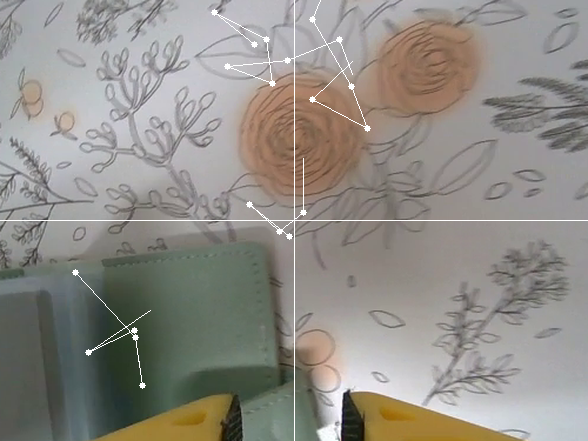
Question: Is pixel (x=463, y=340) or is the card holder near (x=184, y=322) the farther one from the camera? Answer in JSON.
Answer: {"estimate": "card holder near (x=184, y=322)"}

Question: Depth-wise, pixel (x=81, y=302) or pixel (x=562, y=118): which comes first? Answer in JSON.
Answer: {"estimate": "pixel (x=562, y=118)"}

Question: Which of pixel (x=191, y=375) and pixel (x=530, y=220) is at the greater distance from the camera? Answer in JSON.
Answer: {"estimate": "pixel (x=191, y=375)"}

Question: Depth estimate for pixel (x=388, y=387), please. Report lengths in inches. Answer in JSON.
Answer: {"estimate_in": 5.3}

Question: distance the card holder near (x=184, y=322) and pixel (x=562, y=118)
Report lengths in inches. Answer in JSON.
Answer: {"estimate_in": 5.0}

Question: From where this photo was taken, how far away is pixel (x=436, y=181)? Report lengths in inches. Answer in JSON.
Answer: {"estimate_in": 5.2}

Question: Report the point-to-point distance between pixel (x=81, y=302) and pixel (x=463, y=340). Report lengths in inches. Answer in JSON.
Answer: {"estimate_in": 5.0}

